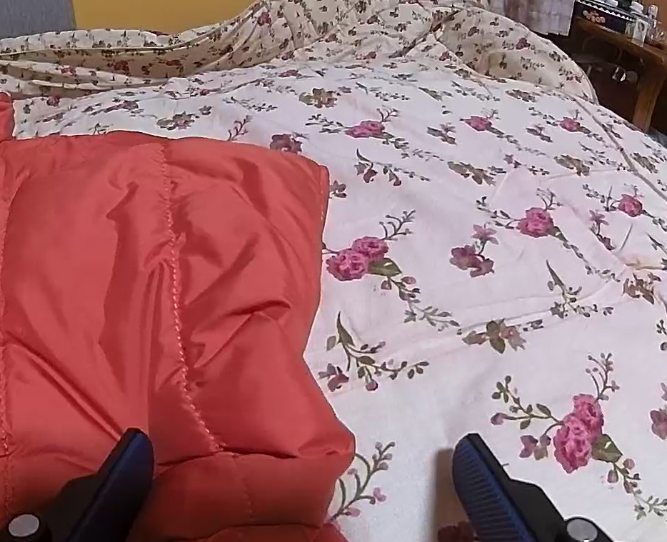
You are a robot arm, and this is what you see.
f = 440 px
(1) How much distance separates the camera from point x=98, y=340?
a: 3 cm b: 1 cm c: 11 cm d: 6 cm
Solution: c
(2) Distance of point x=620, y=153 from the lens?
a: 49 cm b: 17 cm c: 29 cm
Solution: c
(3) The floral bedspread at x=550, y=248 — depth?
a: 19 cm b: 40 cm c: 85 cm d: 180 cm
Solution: a
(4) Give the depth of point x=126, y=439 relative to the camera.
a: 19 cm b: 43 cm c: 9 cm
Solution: c
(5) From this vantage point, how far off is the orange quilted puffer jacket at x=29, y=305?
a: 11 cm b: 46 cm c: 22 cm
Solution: a
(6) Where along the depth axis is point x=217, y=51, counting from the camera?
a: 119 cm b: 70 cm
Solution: b
